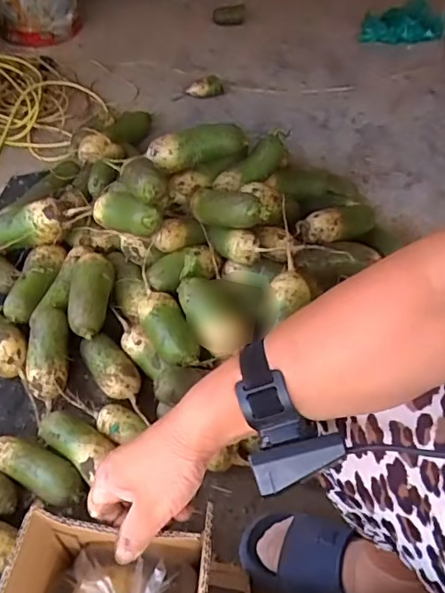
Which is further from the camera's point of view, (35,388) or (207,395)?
(35,388)

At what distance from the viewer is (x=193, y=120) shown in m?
1.219

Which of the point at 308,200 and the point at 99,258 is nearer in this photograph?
the point at 99,258

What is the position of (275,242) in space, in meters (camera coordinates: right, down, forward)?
(0.087, -0.088, 0.860)

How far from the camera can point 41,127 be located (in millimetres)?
1194

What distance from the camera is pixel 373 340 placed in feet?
1.123

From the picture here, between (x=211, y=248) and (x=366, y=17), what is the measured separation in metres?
0.769

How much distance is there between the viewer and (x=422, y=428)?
39.8 centimetres

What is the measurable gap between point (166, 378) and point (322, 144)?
0.726 meters

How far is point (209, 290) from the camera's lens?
2.541 feet

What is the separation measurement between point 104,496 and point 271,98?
1038 mm

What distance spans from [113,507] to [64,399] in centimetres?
44.2

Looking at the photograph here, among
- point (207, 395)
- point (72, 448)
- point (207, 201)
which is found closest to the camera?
point (207, 395)

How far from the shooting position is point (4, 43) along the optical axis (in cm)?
132.7

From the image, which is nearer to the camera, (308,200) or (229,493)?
(229,493)

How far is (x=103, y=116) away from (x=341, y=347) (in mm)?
948

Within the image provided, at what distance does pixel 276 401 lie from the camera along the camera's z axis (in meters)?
0.360

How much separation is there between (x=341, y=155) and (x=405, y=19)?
0.348 metres

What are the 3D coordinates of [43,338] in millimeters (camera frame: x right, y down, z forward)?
(-279, 66, 802)

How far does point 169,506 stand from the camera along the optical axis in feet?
1.225

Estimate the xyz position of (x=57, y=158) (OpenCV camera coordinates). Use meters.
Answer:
(-0.372, -0.311, 1.159)

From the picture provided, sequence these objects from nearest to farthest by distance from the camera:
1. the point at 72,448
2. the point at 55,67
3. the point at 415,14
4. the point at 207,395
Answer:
the point at 207,395 → the point at 72,448 → the point at 415,14 → the point at 55,67

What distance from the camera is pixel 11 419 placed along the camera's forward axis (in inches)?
31.81
